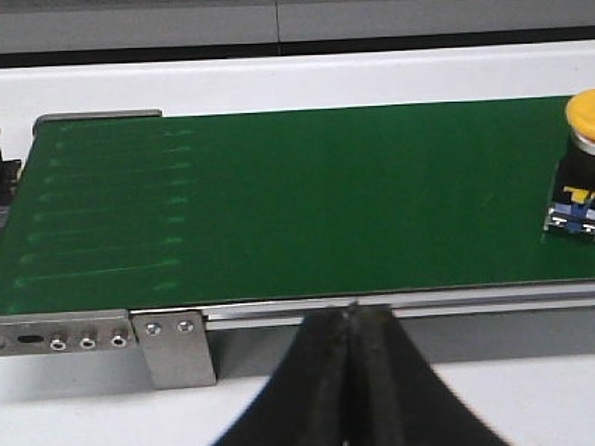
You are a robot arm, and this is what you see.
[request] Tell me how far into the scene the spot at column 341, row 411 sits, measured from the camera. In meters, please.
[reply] approximately 0.098 meters
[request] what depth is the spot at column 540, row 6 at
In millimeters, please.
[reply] approximately 581 millimeters
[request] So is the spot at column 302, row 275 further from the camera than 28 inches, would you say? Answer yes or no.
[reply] no
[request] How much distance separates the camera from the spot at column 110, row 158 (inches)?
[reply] approximately 16.5 inches
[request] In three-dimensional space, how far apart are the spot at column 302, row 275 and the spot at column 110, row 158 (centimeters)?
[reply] approximately 14.7 centimeters
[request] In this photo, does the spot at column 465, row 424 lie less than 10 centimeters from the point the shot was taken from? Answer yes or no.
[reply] yes
